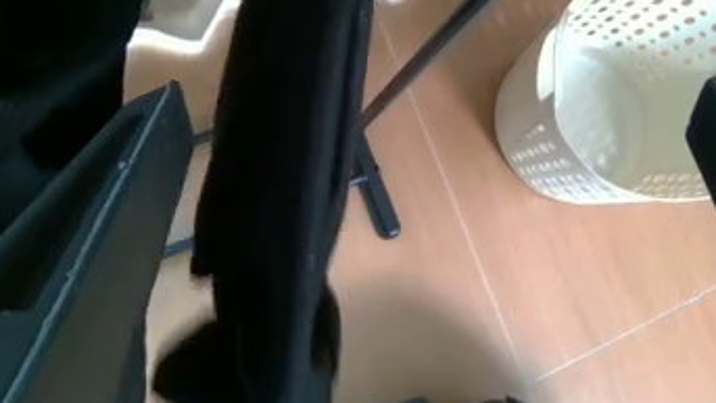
If I'm looking through this camera, how far away is the point at (570, 314)? (in metres) Leave out the unit. -> 1.30
If I'm looking through this camera, how far away is the point at (470, 159)? (in metres) Leave out the unit. -> 1.30
If I'm looking through this camera, how far away is the point at (612, 7)? (in metres) Leave out the unit. -> 1.16
If I'm looking through this camera, how far away is the point at (646, 245)? (in metres) Leave out the unit. -> 1.35
If I'm looking through this camera, how far away is the point at (652, 211)? (in metres) Leave out the unit. -> 1.36
